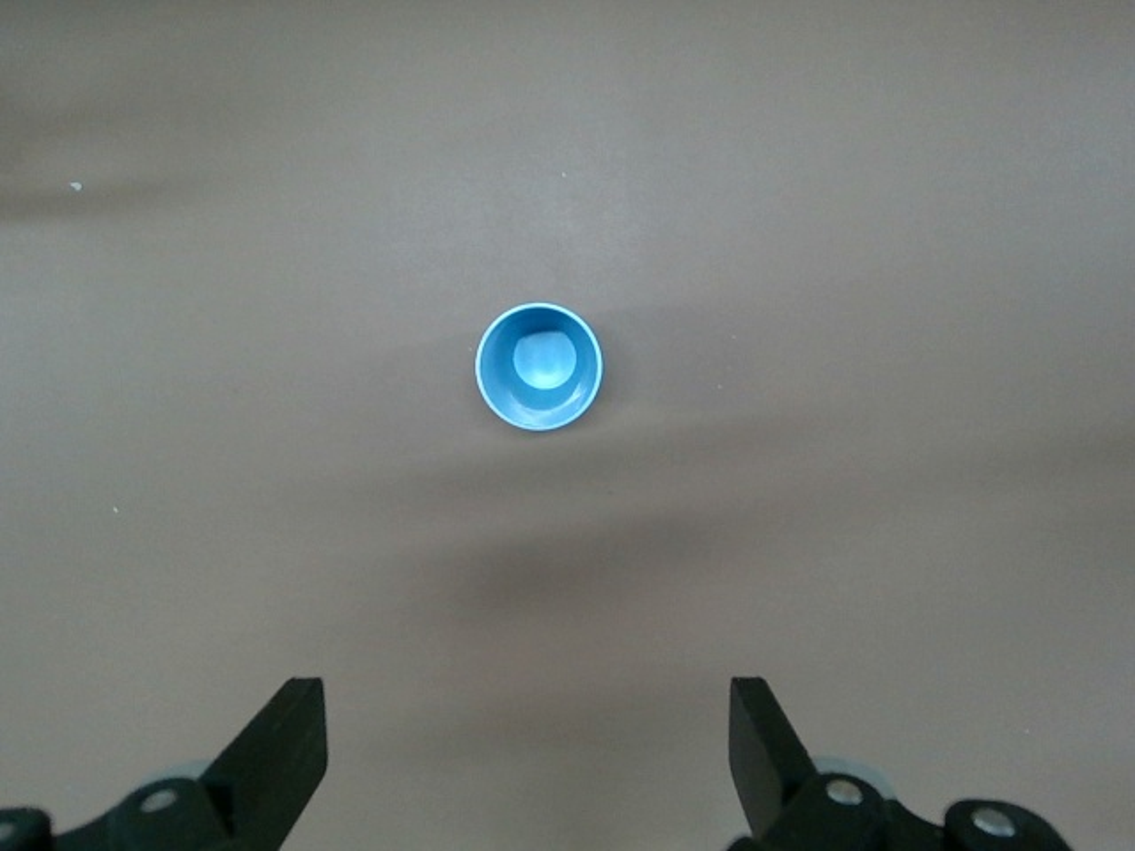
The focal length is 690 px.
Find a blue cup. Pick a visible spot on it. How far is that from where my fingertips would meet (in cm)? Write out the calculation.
Where the fingertips would meet: pixel (529, 693), depth ≈ 16.4 cm
Blue cup: pixel (538, 355), depth ≈ 52.8 cm
Ahead = object depth − fingertip depth = 52.8 − 16.4 = 36.4 cm
Right of the fingertips ≈ -1.6 cm
Down from the fingertips ≈ -12.2 cm
Total distance = √(ahead² + right² + down²) = √(36.4² + (-1.6)² + (-12.2)²) = 38.4 cm
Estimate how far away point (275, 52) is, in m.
0.496
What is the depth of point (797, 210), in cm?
51.7
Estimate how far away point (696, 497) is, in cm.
55.2
